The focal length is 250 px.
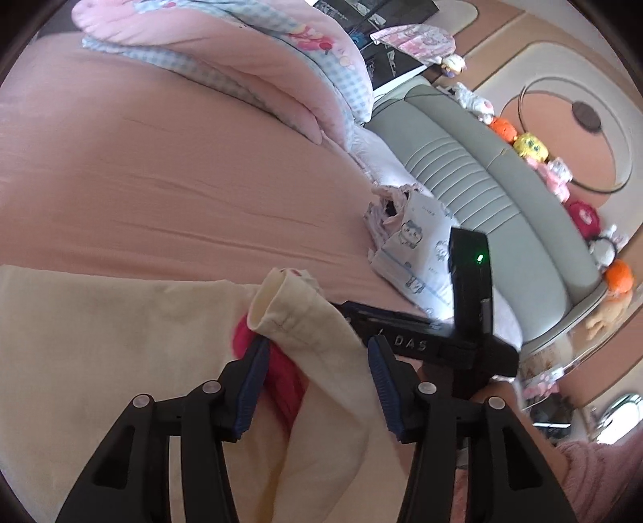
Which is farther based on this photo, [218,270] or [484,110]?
[484,110]

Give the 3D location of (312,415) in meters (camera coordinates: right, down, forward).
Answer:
(-0.003, 0.079, 0.121)

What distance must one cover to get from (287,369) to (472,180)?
1088mm

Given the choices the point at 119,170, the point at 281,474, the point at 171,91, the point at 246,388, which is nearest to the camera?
the point at 246,388

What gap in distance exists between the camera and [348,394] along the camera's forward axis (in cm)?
12.0

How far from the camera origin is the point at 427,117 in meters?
1.02

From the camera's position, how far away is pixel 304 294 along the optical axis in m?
0.12

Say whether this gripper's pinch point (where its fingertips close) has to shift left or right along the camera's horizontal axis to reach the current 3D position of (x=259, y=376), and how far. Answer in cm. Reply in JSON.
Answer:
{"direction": "left", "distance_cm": 2.4}

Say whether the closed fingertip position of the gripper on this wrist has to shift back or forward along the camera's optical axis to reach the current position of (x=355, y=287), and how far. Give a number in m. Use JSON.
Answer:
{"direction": "forward", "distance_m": 0.170}

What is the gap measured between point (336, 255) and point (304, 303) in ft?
0.67

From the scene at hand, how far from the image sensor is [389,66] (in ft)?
5.10

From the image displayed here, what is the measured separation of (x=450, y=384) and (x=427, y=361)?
0.101ft

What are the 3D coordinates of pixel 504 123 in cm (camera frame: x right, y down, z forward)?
(90.4, -72.8, 77.5)

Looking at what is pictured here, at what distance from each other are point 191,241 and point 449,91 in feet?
5.11

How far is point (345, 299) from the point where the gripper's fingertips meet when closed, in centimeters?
14.5

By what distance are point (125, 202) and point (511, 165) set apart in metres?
1.25

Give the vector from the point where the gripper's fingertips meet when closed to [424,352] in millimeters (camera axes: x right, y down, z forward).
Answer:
(68, 16, 13)

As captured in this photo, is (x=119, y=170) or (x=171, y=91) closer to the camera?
(x=119, y=170)

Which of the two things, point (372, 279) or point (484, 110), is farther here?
point (484, 110)

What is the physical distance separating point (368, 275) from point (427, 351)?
20.2cm

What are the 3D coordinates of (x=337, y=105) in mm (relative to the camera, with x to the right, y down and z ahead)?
(49, -433, 531)

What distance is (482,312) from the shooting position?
5.95 inches

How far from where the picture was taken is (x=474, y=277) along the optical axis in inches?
6.14

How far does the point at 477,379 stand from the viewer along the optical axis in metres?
0.14

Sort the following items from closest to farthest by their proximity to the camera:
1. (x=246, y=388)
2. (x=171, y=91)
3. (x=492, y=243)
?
(x=246, y=388)
(x=171, y=91)
(x=492, y=243)

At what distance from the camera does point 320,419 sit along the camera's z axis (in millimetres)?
120

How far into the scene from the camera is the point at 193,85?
345 millimetres
